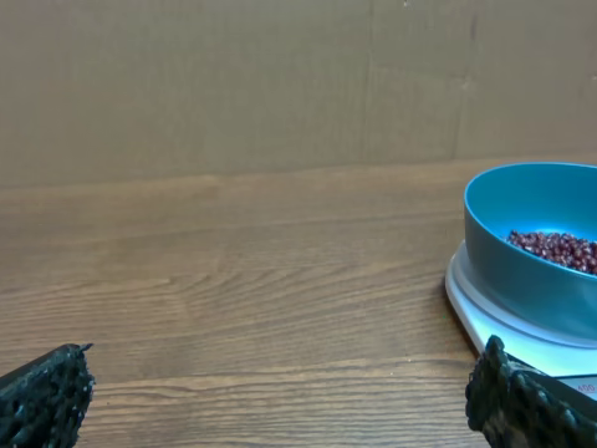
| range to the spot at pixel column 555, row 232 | 35.8 centimetres. |
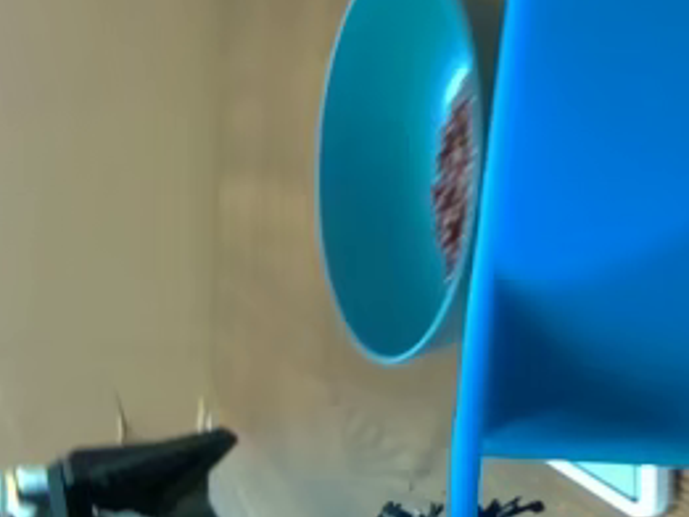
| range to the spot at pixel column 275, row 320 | 88.6 centimetres. |
